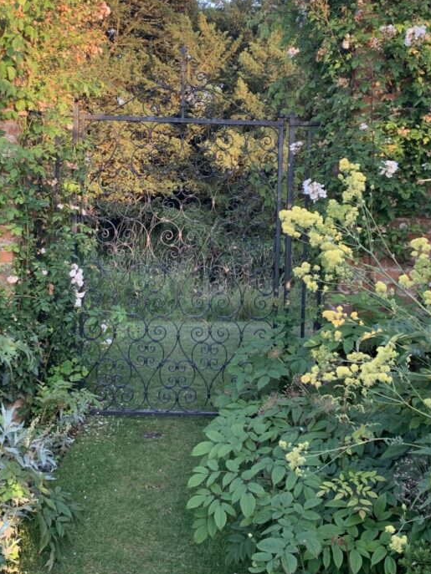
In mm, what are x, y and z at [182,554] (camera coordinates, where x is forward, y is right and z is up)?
(2661, -149, -1233)

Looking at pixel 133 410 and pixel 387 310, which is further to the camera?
pixel 133 410

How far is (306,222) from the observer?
2019 millimetres

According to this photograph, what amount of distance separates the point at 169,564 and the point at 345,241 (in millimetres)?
1860

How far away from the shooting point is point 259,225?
6.60m

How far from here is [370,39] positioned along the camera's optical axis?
2970 mm

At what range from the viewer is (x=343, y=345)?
8.66 ft

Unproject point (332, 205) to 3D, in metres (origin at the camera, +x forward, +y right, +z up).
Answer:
(2.12, 0.46, 0.32)

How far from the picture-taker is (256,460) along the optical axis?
238 centimetres

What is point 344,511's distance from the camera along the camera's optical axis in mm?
2008

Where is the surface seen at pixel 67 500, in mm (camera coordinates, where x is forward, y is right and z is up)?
(2920, -756, -1086)

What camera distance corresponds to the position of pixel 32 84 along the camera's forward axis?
3151 mm

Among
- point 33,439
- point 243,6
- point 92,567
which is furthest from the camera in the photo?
point 243,6

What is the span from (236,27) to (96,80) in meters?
11.9

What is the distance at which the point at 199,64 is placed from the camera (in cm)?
1258

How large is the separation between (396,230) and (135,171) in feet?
6.56

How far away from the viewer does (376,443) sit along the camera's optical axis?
2346 millimetres

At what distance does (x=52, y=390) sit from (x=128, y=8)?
12076 mm

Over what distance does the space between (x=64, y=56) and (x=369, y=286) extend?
2388 millimetres

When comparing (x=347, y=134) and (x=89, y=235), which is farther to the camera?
(x=89, y=235)

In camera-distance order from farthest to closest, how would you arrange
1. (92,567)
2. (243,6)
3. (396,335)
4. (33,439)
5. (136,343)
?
(243,6)
(136,343)
(33,439)
(92,567)
(396,335)

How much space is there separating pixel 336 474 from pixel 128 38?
1285 centimetres

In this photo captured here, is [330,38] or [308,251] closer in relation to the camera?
[330,38]
